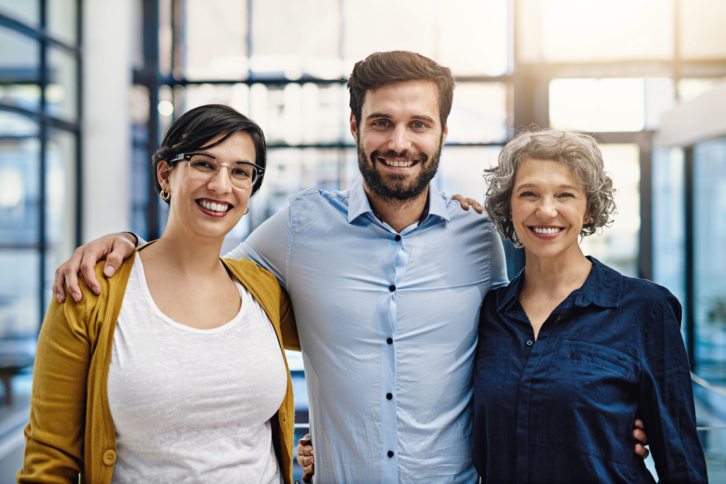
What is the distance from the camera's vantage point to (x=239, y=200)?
1.33 metres

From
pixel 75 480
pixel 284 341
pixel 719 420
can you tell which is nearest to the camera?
pixel 75 480

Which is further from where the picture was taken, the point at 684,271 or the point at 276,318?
the point at 684,271

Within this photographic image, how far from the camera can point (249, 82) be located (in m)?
5.50

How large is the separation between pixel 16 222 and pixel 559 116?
5.44 meters

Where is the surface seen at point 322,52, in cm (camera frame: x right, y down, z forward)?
(-44, -207, 554)

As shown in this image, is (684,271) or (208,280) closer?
(208,280)

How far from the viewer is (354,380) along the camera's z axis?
1.56 meters

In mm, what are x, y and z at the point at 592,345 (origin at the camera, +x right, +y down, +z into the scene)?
(603, 273, 1335)

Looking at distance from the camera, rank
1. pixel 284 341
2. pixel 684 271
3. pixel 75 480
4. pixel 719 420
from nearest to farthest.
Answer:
pixel 75 480
pixel 284 341
pixel 719 420
pixel 684 271

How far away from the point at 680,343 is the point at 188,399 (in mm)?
1219

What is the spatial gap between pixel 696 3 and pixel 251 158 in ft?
19.7

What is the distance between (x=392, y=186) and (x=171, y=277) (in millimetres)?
713

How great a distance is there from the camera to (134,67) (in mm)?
5754

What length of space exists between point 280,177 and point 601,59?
3.59m

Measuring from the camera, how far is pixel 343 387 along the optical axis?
1.57 meters

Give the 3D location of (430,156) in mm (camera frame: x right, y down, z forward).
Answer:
(217, -273, 1618)

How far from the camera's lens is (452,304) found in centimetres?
160

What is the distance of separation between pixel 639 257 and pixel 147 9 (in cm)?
615

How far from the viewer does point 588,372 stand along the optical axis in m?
1.30

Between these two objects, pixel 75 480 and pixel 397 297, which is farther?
pixel 397 297

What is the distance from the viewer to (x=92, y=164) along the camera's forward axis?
19.4 ft

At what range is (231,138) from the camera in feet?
4.28
